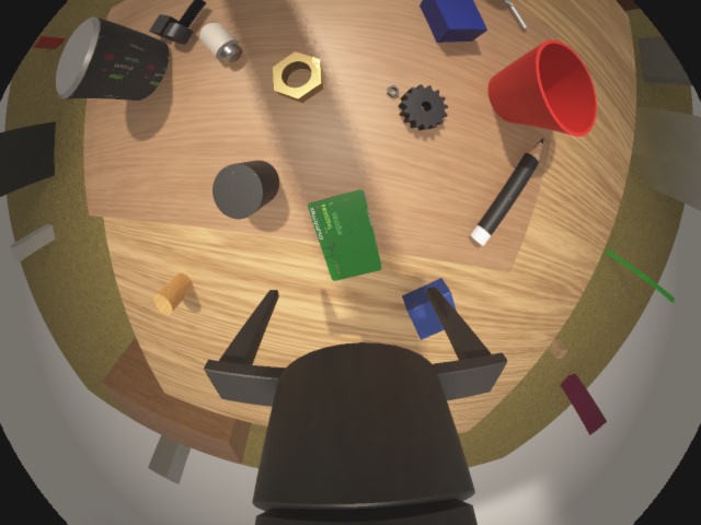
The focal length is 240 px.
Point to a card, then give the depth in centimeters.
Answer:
(345, 234), 22.9 centimeters

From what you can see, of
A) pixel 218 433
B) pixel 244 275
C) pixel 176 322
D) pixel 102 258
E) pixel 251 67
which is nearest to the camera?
pixel 251 67

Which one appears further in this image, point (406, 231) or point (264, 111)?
point (406, 231)

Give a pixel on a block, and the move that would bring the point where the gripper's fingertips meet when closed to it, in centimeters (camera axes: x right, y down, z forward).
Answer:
(425, 310), offset (7.6, 3.1, 9.4)

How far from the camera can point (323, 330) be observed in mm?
287

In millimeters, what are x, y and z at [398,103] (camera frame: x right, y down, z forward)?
(42, -140, 175)

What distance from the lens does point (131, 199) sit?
0.200 m

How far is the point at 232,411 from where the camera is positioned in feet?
1.304

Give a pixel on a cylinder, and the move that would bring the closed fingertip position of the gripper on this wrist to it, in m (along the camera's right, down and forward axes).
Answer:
(244, 188), offset (-0.080, -0.073, 0.018)

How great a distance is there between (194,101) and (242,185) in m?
0.125

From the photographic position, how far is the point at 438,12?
0.111 m

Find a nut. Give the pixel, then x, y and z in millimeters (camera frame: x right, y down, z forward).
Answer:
(393, 88), at (37, -150, 166)

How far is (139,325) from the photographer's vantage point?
0.292 metres

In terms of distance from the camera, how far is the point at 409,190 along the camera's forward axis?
212 millimetres

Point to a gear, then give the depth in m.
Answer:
(428,104), 0.162 m

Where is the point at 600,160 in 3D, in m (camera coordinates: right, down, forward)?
(0.353, -0.144, 0.181)

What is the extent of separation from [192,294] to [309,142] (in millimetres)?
235

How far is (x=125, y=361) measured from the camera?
32.63 inches

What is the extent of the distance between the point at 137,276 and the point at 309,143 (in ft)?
0.994

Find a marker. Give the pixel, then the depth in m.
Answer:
[507,195], 0.196 m

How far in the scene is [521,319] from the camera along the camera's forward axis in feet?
0.966

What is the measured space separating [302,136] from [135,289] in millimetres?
330

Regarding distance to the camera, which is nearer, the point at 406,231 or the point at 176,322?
the point at 406,231
